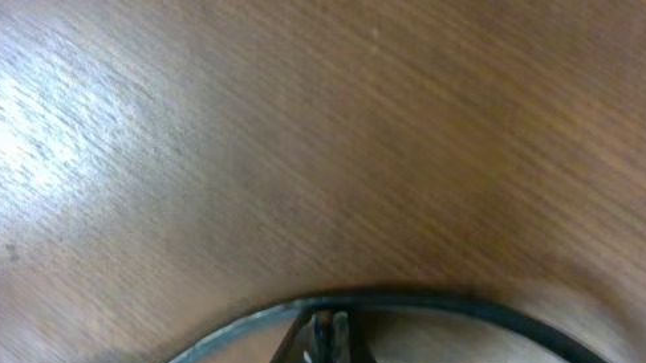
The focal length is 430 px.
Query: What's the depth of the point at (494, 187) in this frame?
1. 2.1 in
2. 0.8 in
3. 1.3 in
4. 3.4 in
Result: 4
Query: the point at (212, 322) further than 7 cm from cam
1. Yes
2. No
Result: 1
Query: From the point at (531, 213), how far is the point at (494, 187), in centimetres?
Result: 0.9 cm
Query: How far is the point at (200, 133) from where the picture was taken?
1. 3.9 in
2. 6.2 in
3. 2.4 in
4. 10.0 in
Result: 1
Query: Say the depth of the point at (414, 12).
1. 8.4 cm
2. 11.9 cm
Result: 1
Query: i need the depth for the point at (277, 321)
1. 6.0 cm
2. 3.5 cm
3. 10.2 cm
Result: 3
